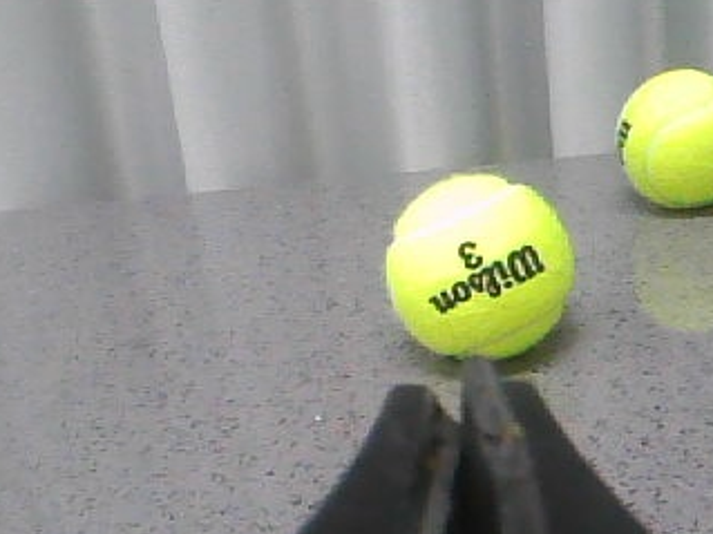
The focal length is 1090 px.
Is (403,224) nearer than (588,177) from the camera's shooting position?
Yes

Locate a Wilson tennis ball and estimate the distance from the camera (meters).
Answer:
(477, 267), 0.368 meters

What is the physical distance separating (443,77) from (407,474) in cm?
57.6

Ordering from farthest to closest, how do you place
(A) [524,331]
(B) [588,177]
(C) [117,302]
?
(B) [588,177]
(C) [117,302]
(A) [524,331]

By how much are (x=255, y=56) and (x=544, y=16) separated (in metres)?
0.178

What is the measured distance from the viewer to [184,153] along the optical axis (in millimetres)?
685

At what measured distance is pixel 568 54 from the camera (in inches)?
25.09

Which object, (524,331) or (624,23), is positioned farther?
(624,23)

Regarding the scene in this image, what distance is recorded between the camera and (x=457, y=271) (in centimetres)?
37.0

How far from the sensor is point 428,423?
4.32 inches

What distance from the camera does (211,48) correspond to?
66.5 cm

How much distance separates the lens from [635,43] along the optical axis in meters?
0.643

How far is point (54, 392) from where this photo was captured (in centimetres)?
43.3

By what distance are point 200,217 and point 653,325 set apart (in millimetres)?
308

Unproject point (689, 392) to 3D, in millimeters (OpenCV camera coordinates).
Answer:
(110, 41, 357)

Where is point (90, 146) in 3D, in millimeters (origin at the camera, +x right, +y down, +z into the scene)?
(-167, -77, 708)

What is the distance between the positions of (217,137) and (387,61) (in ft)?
0.378

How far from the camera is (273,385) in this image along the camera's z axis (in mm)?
408
